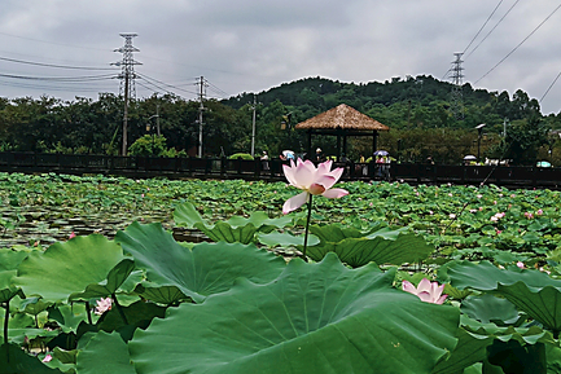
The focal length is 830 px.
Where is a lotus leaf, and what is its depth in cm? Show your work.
Pixel: (297, 346)
Endpoints: (132, 359), (456, 330)
Apparent size = sqrt((456 - 132)^2 + (359 - 330)^2) = 325 px
Real size ≈ 56.3 cm
Distance from the camera = focal length * real size / apparent size = 830 * 56.3 / 325 = 143.8 cm
